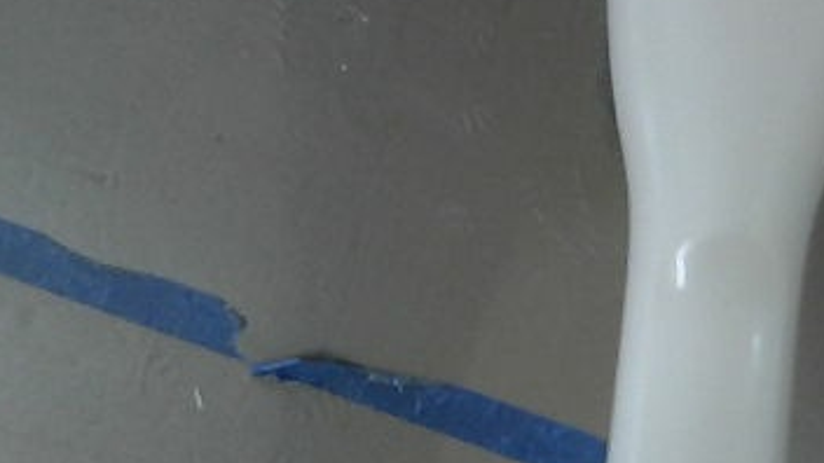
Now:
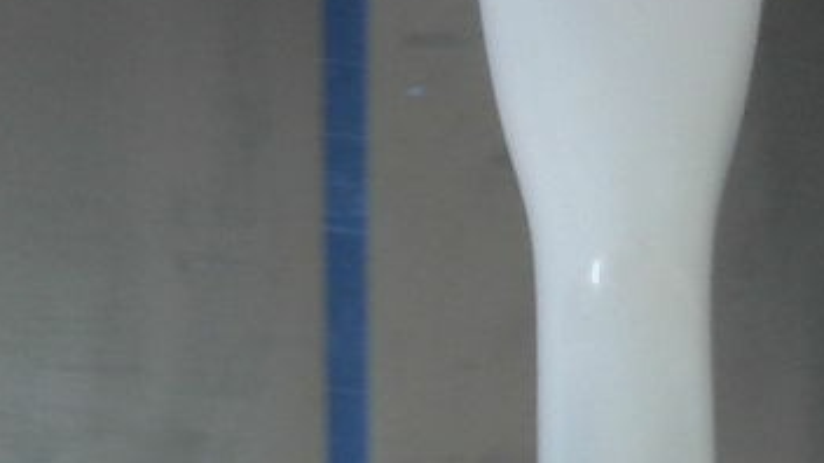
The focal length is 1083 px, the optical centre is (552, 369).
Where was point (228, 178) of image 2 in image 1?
out of view
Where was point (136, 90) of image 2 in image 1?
out of view
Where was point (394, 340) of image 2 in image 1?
out of view
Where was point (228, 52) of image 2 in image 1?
out of view
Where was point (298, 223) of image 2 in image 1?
out of view
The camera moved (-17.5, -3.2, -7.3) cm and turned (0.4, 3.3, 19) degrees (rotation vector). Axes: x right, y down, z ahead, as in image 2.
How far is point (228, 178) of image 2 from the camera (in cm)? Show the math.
Match in image 1: out of view, so can't triangulate
Depth by eye: about 24.3 cm
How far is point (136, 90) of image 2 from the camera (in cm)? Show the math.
Match in image 1: out of view, so can't triangulate
Depth by eye: about 23.8 cm
